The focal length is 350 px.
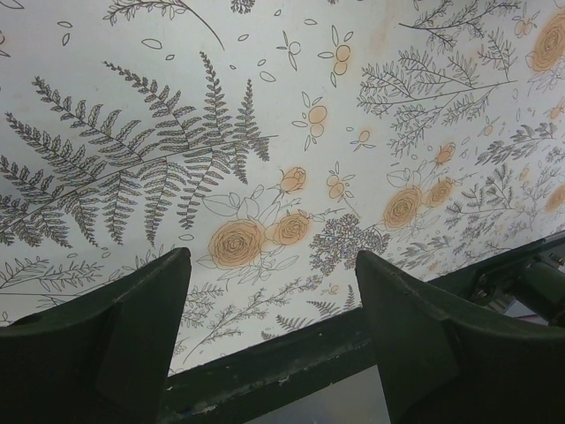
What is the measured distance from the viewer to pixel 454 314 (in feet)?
0.25

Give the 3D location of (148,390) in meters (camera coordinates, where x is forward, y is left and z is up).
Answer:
(0.103, 0.038, -0.053)

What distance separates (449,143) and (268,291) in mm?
187

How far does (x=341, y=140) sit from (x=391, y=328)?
14.9 cm

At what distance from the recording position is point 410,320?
90mm

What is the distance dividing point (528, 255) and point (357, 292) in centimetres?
28.0

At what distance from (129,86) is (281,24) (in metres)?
0.08

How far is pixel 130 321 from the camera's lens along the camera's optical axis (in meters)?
0.09

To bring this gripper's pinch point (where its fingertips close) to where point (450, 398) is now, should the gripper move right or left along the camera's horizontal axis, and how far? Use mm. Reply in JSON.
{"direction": "right", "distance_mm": 37}

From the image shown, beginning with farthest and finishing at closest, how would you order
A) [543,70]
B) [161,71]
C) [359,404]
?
[359,404] → [543,70] → [161,71]

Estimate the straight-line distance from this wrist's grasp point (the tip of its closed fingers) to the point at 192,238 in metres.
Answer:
0.08

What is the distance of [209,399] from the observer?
0.31 meters

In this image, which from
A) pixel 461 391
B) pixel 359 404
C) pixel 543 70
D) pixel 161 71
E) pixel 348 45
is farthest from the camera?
pixel 359 404

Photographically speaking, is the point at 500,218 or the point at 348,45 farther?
the point at 500,218

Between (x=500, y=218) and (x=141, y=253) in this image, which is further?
(x=500, y=218)

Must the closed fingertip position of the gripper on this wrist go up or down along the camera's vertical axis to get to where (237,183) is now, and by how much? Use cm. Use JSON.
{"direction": "up", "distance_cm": 3.7}

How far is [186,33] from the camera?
0.520 ft

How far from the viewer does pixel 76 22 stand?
14.0 centimetres

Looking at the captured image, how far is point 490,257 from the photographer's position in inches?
16.28

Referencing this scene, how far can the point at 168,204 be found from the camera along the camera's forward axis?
7.80 inches

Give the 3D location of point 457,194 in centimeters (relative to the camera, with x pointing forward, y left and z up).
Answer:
(31.7, -16.8, 1.9)

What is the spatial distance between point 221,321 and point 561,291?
1.358 feet

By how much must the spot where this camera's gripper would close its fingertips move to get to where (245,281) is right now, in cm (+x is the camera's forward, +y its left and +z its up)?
(10.7, 2.1, -3.1)

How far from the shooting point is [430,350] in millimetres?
78

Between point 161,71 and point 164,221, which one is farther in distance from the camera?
point 164,221

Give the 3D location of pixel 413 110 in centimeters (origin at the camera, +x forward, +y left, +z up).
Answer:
(24.2, -9.7, 7.3)

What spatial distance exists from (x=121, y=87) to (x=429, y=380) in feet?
0.54
